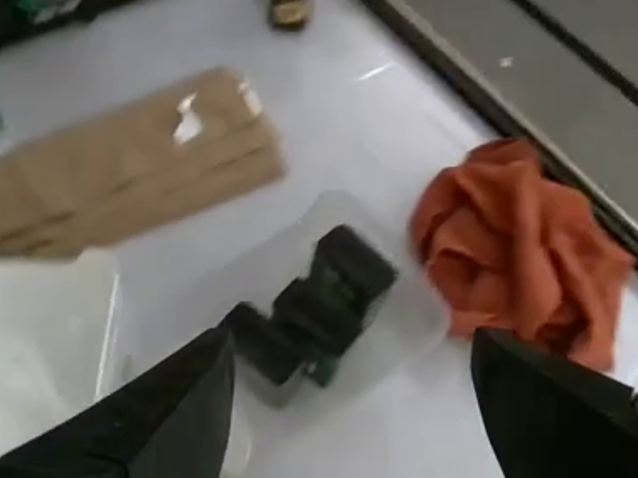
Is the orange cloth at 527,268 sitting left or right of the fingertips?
right
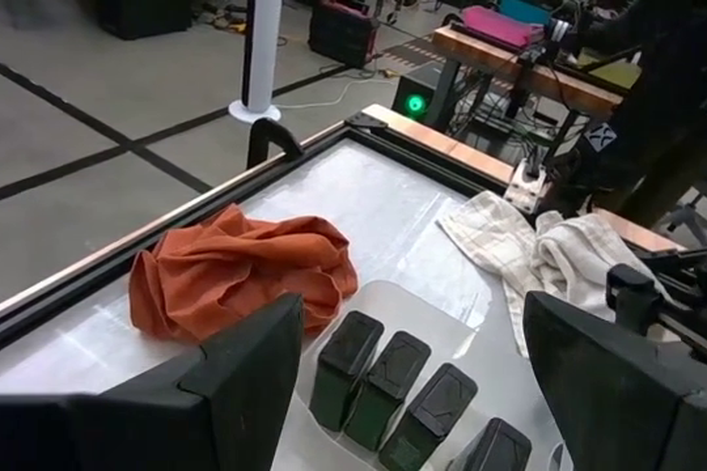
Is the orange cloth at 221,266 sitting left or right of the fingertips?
left
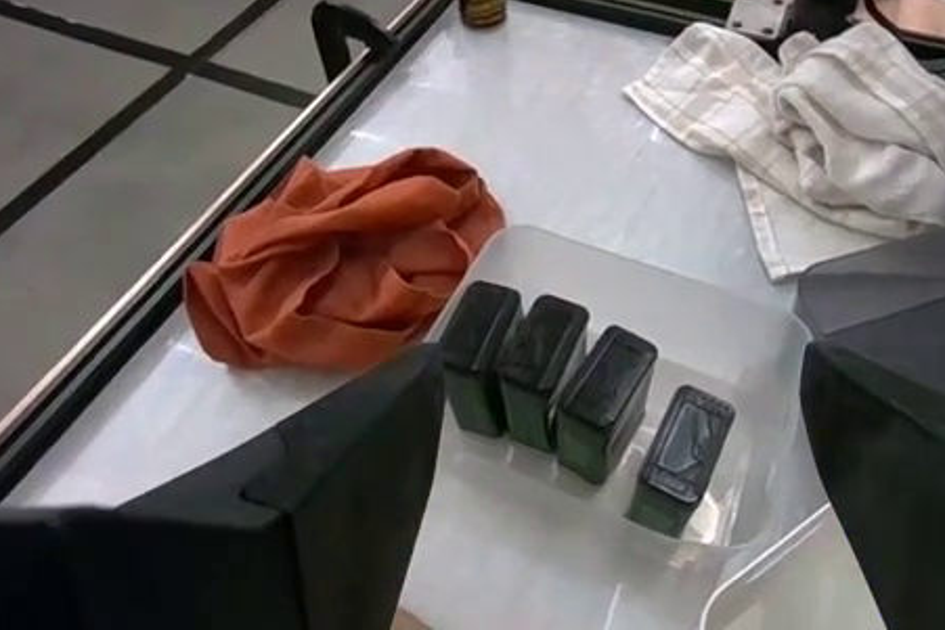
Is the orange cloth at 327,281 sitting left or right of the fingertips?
left
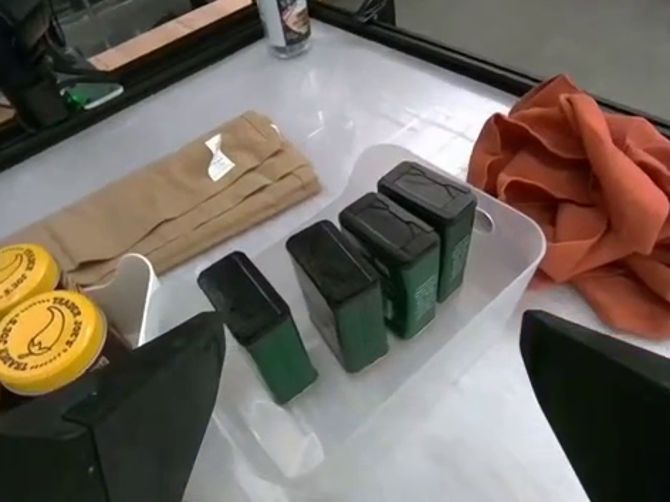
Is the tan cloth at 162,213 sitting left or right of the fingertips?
left
